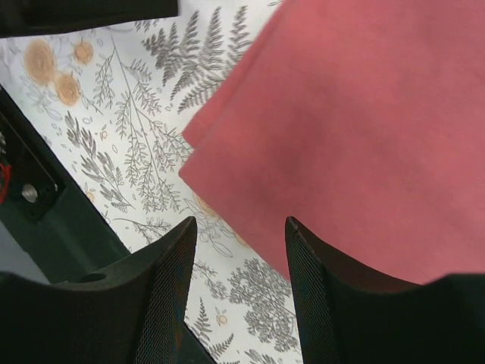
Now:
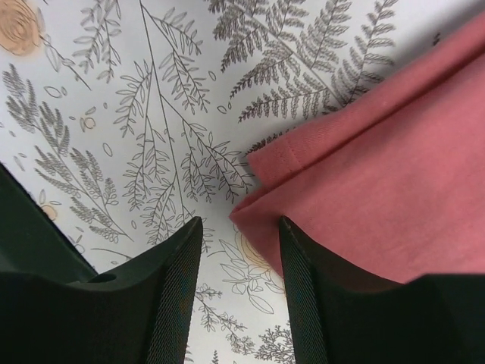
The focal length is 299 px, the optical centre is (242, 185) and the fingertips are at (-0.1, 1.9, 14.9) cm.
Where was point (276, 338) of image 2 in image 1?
[240, 280]
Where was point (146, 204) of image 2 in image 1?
[138, 180]
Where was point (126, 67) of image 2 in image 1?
[118, 97]
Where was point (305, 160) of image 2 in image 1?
[208, 122]
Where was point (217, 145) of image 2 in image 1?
[170, 131]
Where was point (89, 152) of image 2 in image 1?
[106, 152]
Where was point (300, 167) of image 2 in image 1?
[206, 128]
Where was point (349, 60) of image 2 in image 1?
[229, 59]
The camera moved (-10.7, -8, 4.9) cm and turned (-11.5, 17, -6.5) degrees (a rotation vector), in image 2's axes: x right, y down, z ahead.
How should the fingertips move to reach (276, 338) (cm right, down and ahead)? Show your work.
Match in image 1: (240, 280)
Lens distortion: small
With the camera's turn undone = (240, 280) rotated by (11.5, -17, 6.5) degrees = (143, 214)
Parallax in x = 143 - 276 = -133 px
Pixels from centre = 143 - 242 = -99 px
Depth = (focal length · move right - pixels from centre · move ahead) / parallax = (299 · (-10.7) - (-99) · 4.9) / (-133) = (-3199.3 - (-485.1)) / (-133) = -2714.2 / (-133) = 20.4 cm
Right of the camera = (x - centre x) · depth / focal length = (276 - 242) · 20.4 / 299 = 2.3 cm
Down from the camera = (y - centre y) · depth / focal length = (338 - 185) · 20.4 / 299 = 10.4 cm
Offset = (right, down, depth) - fingertips = (2.3, 10.4, 20.4) - (-0.1, 1.9, 14.9) = (2.4, 8.5, 5.5) cm
Would the fingertips close on that exact spot? no
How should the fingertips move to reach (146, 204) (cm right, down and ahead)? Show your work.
Match in image 1: (138, 180)
Lens distortion: small
With the camera's turn undone = (138, 180) rotated by (11.5, -17, 6.5) degrees = (23, 92)
Parallax in x = 23 - 146 = -123 px
Pixels from centre = 23 - 242 = -219 px
Depth = (focal length · move right - pixels from centre · move ahead) / parallax = (299 · (-10.7) - (-219) · 4.9) / (-123) = (-3199.3 - (-1073.1)) / (-123) = -2126.2 / (-123) = 17.3 cm
Right of the camera = (x - centre x) · depth / focal length = (146 - 242) · 17.3 / 299 = -5.6 cm
Down from the camera = (y - centre y) · depth / focal length = (204 - 185) · 17.3 / 299 = 1.1 cm
Offset = (right, down, depth) - fingertips = (-5.6, 1.1, 17.3) - (-0.1, 1.9, 14.9) = (-5.5, -0.8, 2.4) cm
Would the fingertips close on that exact spot? no
